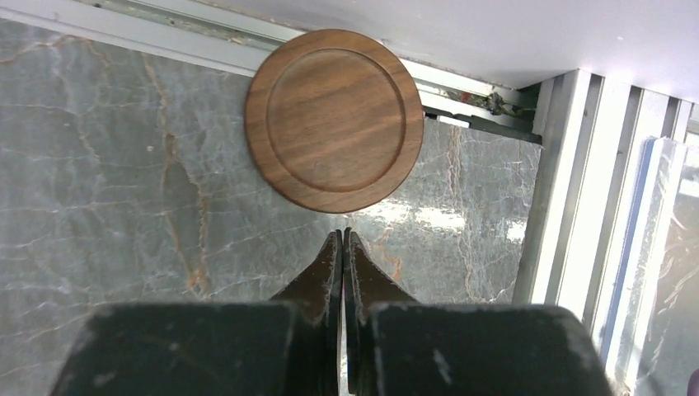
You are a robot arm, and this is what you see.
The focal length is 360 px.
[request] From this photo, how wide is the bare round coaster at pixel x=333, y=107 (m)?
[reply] Around 0.087 meters
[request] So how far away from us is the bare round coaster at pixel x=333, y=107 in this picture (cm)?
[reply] Around 17.3 centimeters
